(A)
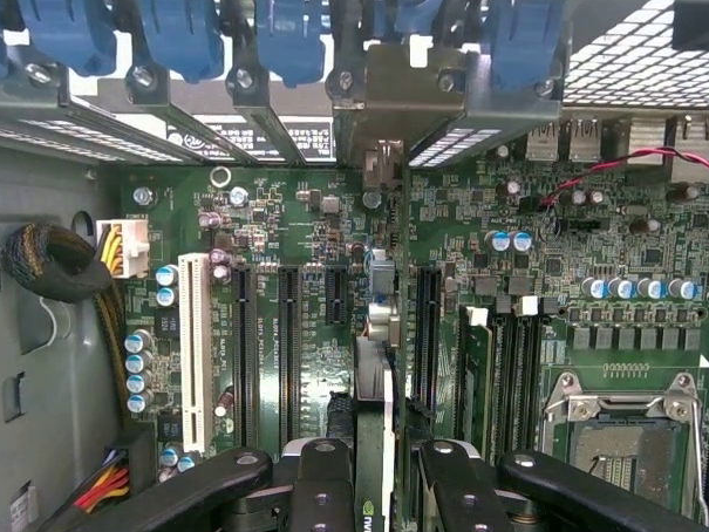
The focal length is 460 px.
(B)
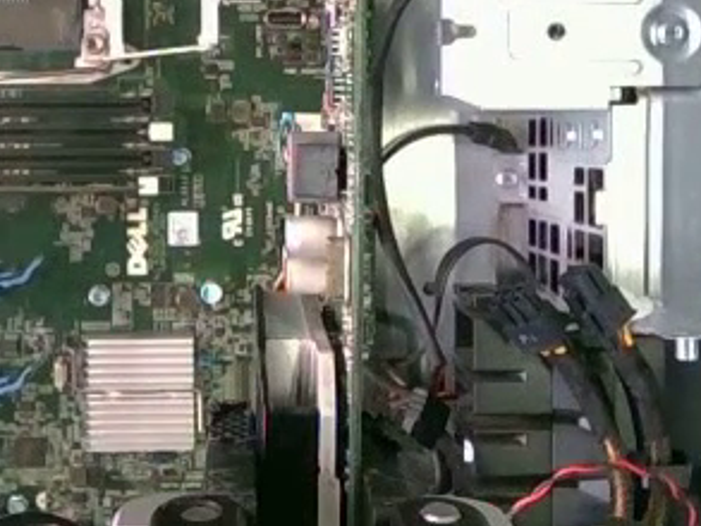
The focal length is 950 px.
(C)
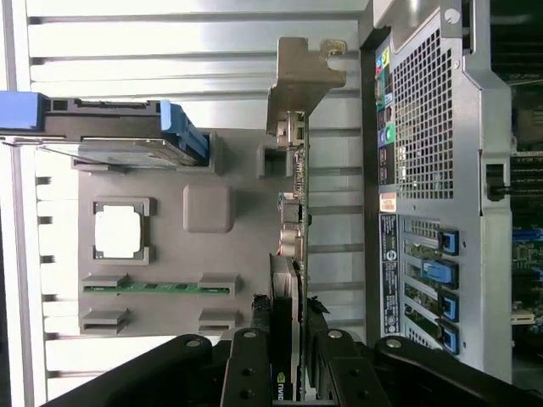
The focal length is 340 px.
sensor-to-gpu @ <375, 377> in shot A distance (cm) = 14.1
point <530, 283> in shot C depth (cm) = 33.4
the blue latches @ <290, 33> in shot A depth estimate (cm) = 8.1
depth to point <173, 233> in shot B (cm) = 36.4
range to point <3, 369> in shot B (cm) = 36.4
